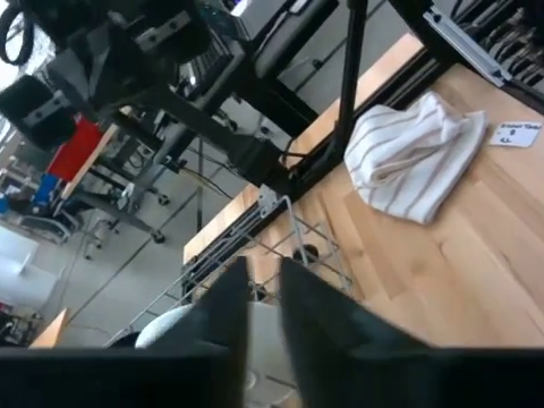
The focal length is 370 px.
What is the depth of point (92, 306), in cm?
404.8
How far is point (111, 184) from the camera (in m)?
3.99
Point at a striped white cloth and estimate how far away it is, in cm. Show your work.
Location: (413, 146)
Opposite edges: (387, 212), (434, 93)
Size in pixels = √((434 − 387)² + (212 − 93)²) = 128 px
Actual size ≈ 18.4 cm
Distance = focal length × actual size / size in pixels = 370 × 18.4 / 128 = 53.2 cm
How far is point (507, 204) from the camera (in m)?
0.43
